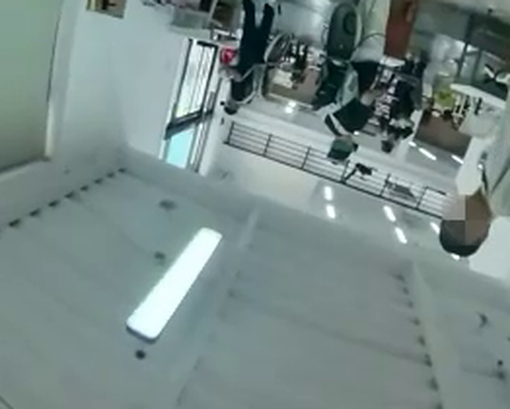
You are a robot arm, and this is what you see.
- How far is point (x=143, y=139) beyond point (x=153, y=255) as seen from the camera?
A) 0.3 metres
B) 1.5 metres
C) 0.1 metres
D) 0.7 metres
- B)
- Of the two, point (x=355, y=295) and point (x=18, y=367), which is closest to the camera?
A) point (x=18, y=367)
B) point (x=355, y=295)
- A)
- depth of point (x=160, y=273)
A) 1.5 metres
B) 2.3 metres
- B)
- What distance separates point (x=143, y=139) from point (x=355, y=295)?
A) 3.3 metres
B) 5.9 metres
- A)
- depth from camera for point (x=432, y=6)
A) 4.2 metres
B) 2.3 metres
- B)
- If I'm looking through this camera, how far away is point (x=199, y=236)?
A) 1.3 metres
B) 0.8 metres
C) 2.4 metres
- C)
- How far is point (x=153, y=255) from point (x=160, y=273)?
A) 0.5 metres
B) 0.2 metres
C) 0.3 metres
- B)
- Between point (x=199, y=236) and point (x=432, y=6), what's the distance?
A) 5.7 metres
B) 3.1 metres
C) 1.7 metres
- B)
